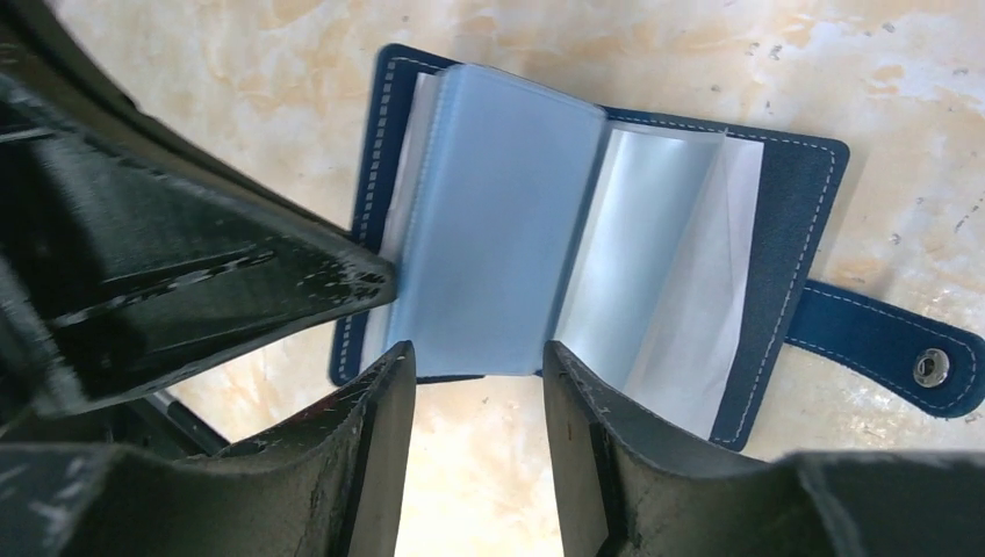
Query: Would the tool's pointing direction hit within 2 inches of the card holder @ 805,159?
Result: no
